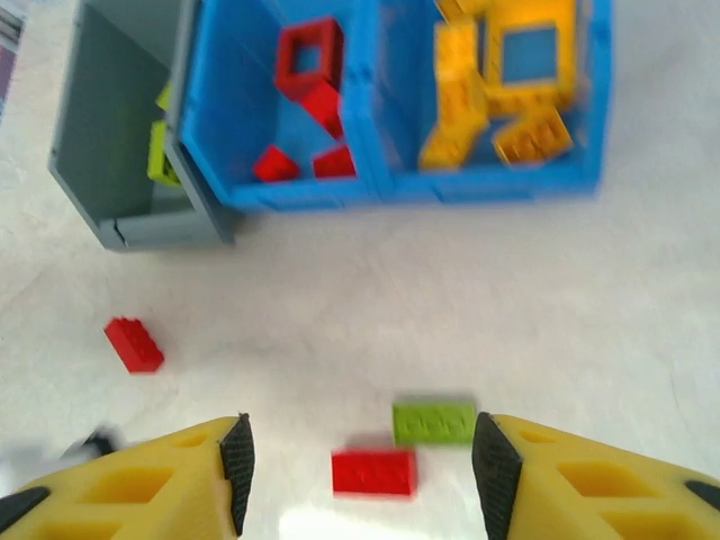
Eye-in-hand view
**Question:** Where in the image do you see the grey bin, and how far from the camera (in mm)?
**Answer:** (107,146), 450 mm

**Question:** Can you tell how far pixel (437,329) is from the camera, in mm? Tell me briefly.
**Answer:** 359 mm.

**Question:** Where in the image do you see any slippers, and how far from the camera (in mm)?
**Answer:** I don't see any slippers in this image.

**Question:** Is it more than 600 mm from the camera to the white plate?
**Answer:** This photo doesn't show any white plate.

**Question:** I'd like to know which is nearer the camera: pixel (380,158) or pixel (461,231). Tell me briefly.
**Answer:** Pixel (380,158) is closer.

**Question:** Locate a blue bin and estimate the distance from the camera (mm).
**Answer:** (450,187), 319 mm

